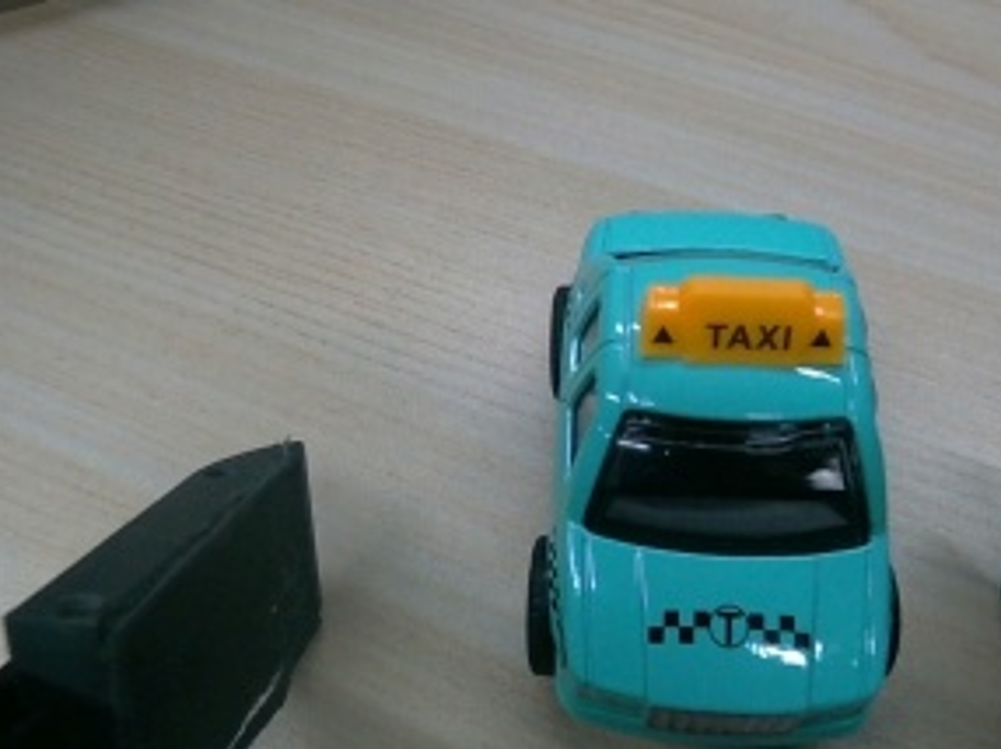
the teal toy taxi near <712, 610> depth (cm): 7
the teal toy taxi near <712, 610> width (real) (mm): 33
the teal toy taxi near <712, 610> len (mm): 59
